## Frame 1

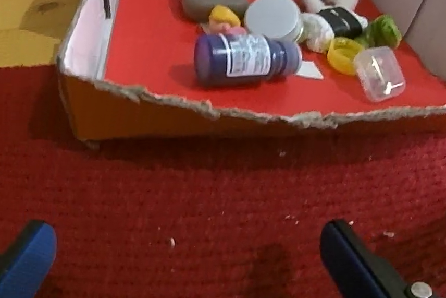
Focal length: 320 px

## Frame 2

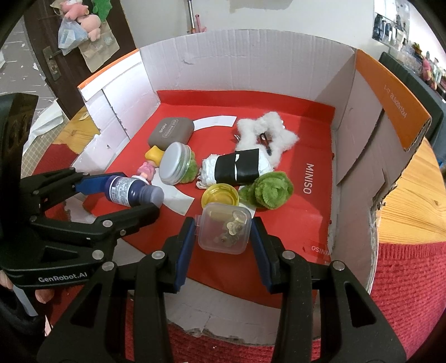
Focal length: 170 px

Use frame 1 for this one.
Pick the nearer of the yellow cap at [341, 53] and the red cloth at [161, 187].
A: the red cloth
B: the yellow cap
A
